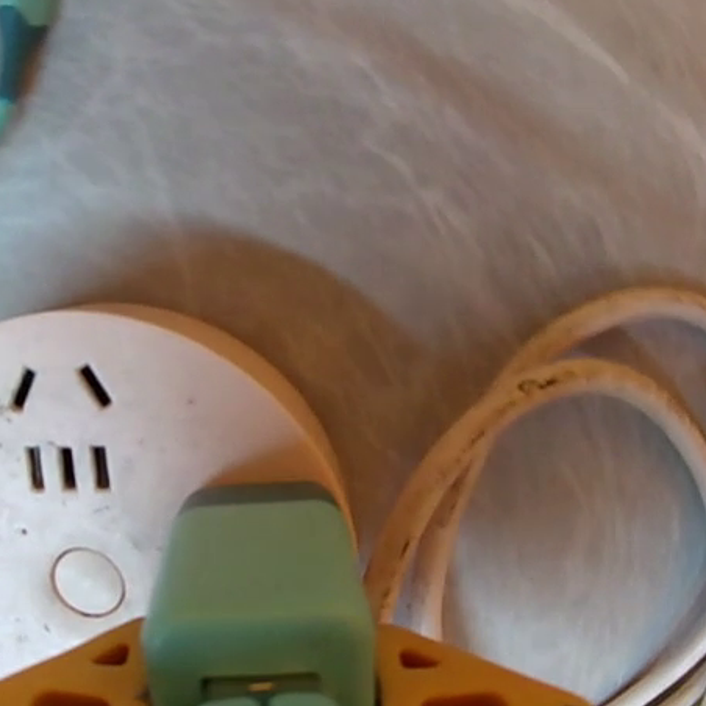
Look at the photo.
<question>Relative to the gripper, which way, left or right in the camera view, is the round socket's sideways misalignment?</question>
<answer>left</answer>
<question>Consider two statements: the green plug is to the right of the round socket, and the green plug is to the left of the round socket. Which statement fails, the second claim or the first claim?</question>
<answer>the second claim</answer>
